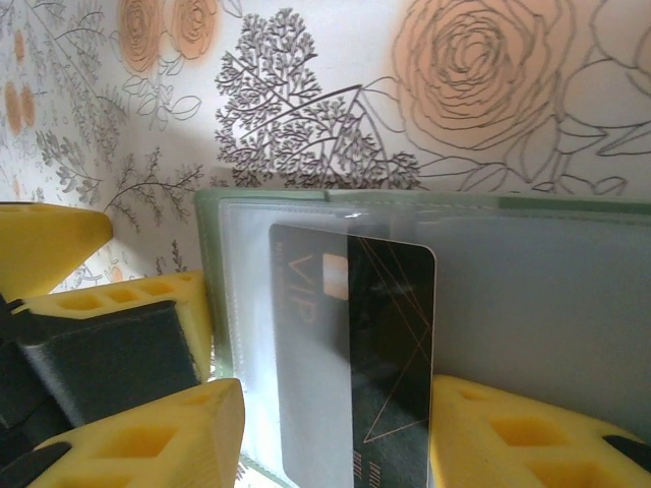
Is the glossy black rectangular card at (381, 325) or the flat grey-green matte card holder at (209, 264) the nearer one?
the glossy black rectangular card
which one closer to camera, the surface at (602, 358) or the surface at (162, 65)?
the surface at (602, 358)
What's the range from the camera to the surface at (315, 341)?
about 4.5 in
